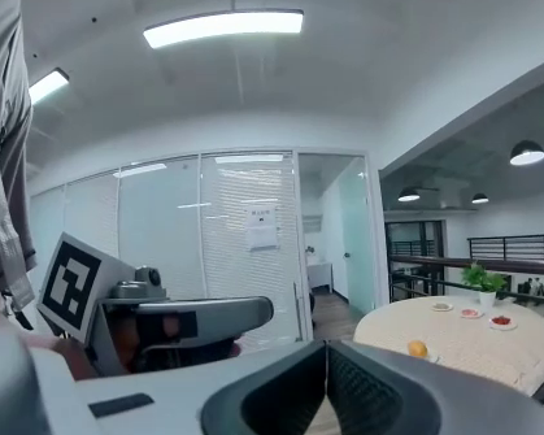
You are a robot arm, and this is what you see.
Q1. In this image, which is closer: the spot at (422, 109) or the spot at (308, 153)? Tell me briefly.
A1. It looks like the spot at (422, 109) is nearer.

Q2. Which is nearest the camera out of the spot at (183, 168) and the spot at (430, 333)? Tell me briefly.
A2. The spot at (430, 333) sits closer.

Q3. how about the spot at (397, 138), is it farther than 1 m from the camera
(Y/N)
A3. Y

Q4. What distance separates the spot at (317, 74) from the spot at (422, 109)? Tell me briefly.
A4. Straight line: 1.70 m.

